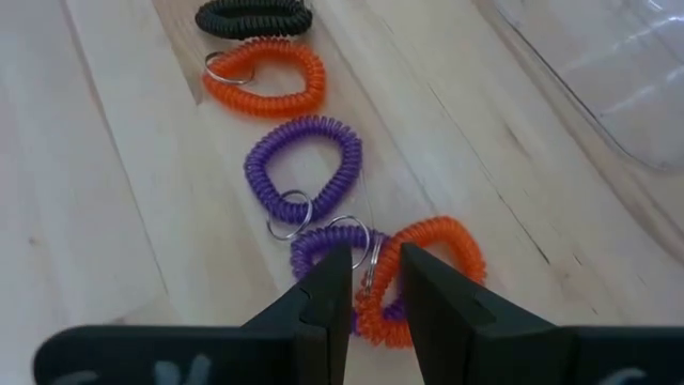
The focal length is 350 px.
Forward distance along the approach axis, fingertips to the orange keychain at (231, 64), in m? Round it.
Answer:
0.09
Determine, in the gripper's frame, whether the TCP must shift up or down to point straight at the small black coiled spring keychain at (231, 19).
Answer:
up
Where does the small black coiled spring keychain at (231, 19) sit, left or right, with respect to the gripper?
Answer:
left
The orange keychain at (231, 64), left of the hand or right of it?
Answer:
left
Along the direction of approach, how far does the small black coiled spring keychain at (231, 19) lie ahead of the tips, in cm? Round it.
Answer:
10
